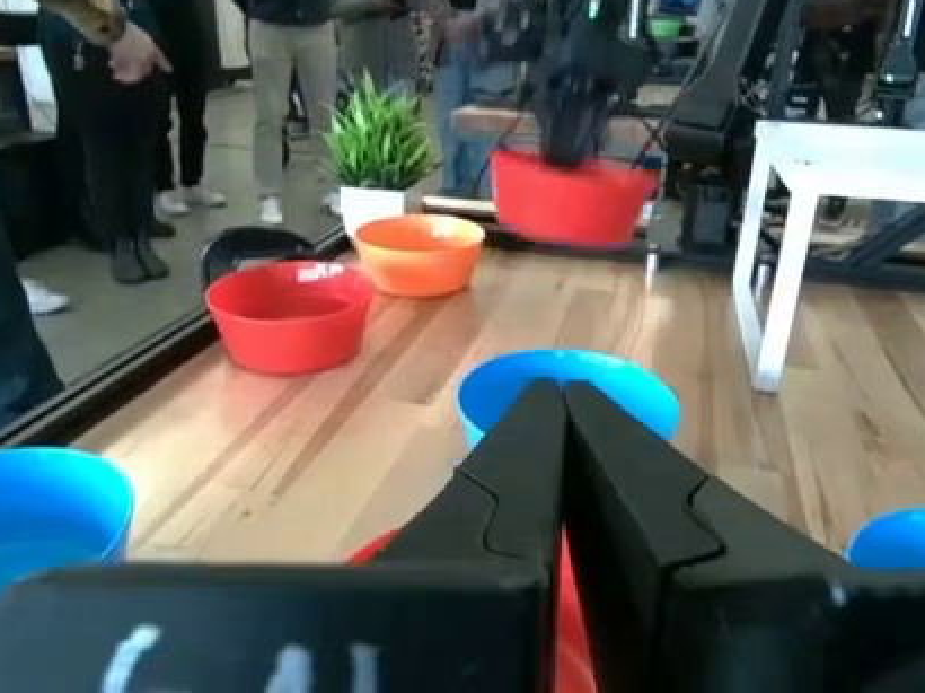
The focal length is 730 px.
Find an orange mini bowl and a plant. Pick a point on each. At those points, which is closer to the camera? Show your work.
Orange mini bowl: pixel (420, 274), depth ≈ 64.7 cm
Plant: pixel (380, 147), depth ≈ 73.1 cm
Comparison: 64.7 < 73.1
Closer to the camera: orange mini bowl
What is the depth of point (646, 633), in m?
0.066
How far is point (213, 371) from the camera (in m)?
0.514
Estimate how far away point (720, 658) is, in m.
0.051
